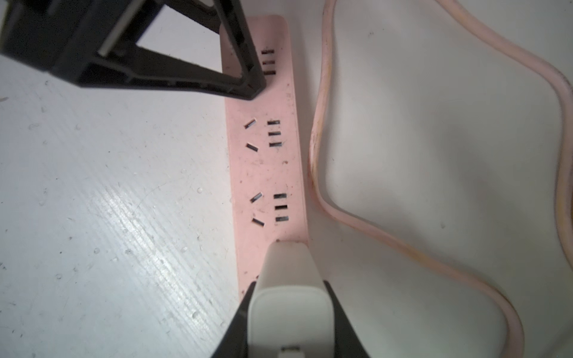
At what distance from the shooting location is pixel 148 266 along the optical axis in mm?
128

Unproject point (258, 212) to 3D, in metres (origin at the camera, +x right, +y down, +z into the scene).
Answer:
(-0.015, 0.018, 0.108)

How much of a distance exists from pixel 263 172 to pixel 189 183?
5.4 cm

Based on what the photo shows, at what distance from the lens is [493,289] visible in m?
0.127

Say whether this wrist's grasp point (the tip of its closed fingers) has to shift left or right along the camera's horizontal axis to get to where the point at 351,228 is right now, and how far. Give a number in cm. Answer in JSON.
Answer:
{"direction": "right", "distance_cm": 4.0}

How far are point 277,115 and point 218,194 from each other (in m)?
0.061

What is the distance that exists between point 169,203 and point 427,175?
6.67 inches

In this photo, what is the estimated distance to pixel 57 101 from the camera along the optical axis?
12.9 centimetres

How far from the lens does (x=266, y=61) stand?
4.42 inches

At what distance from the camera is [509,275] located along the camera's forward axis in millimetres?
130

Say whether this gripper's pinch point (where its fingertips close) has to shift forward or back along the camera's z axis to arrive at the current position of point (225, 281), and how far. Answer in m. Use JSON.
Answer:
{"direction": "forward", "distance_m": 0.033}

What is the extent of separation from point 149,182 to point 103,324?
8.7 centimetres

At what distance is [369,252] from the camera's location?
0.423 ft

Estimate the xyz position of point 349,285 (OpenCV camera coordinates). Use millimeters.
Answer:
(40, 64, 128)

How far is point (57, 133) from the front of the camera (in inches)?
5.07

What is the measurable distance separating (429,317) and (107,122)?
0.238 metres

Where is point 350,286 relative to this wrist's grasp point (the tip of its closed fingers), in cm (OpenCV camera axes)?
(3.9, 1.4, 3.3)

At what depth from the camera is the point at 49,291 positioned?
0.126m

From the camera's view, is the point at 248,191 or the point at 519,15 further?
the point at 519,15

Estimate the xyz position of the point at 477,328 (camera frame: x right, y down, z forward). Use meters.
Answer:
(0.122, 0.092, 0.129)

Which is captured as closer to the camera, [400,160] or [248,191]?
[248,191]

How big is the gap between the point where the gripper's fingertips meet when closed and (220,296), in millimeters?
58

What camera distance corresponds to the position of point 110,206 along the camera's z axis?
0.421ft

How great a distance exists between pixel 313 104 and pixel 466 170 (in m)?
0.110
